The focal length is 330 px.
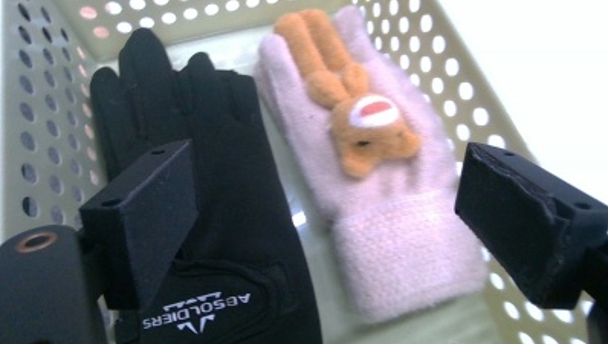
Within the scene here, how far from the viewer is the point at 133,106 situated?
7.59 inches

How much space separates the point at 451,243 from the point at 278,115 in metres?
0.123

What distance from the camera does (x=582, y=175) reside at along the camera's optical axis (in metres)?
0.227

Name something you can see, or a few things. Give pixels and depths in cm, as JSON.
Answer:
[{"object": "pink knitted glove", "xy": [394, 230], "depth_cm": 16.0}, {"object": "black glove", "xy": [205, 175], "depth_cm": 17.4}]

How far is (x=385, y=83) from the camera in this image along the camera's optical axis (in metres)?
0.191

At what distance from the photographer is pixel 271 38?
220 mm

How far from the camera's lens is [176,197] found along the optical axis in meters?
0.090

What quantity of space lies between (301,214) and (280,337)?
0.224 feet

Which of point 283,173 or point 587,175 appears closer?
point 283,173

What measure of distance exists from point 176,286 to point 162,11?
18.1 centimetres

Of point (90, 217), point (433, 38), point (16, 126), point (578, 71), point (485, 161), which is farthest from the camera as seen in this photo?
point (578, 71)

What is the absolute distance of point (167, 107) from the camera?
19.1 centimetres

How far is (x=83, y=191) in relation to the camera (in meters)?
0.173

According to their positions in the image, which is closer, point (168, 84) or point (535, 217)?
point (535, 217)

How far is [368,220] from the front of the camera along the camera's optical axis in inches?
6.40

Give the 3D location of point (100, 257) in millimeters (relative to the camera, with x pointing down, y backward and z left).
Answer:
(17, -68, 42)

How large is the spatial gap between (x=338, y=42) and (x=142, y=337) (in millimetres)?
193

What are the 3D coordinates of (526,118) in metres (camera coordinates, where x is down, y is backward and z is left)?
(-0.039, -0.240, -0.163)
